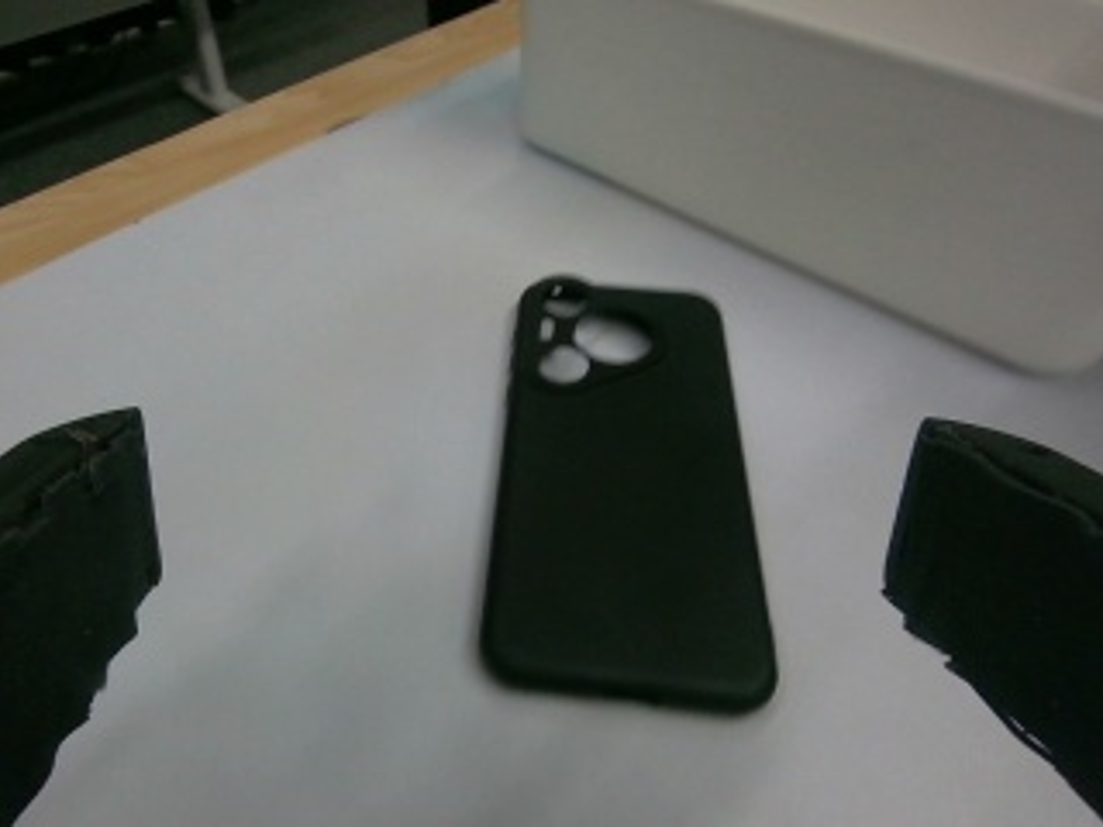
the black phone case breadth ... 0.07m.
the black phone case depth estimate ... 0.21m.
